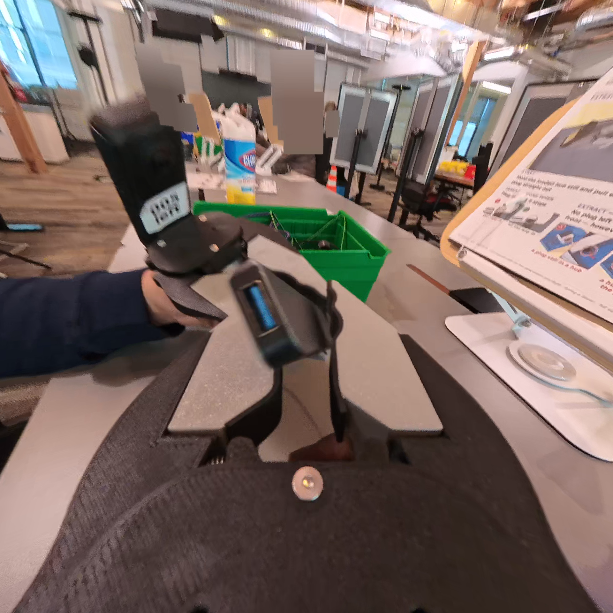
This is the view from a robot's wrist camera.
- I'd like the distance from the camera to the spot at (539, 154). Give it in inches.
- 12.3 inches
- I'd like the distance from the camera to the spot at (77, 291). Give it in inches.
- 10.2 inches
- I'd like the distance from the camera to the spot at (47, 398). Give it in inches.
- 9.3 inches
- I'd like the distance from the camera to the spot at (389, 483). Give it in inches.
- 2.0 inches
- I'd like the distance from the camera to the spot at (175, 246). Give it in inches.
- 7.6 inches
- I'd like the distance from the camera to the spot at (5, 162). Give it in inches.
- 164.0 inches
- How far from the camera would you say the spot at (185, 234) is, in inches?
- 8.0 inches
